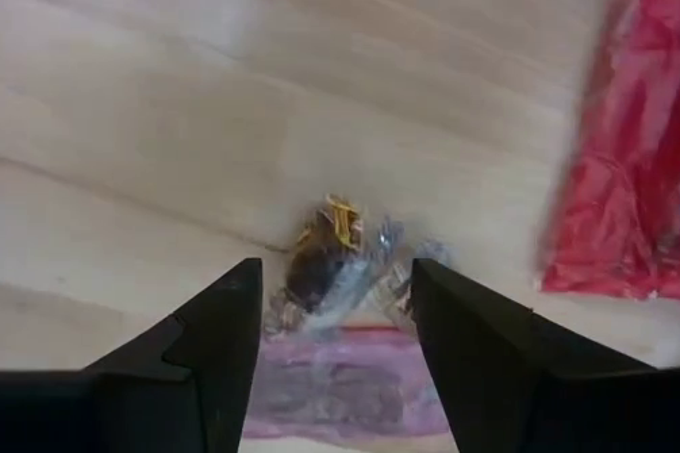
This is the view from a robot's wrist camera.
1. Would it be wrong to deny that the pink packet at (335, 388) is to the right of the red packet at (660, 169), from the camera's perspective?
no
2. After mirroring the image horizontally, which of the two has the smaller x coordinate, the red packet at (660, 169) or the pink packet at (335, 388)?
the red packet
3. Suppose the image is rotated 180 degrees. Which of the red packet at (660, 169) or the pink packet at (335, 388) would end up nearer the bottom edge?
the red packet
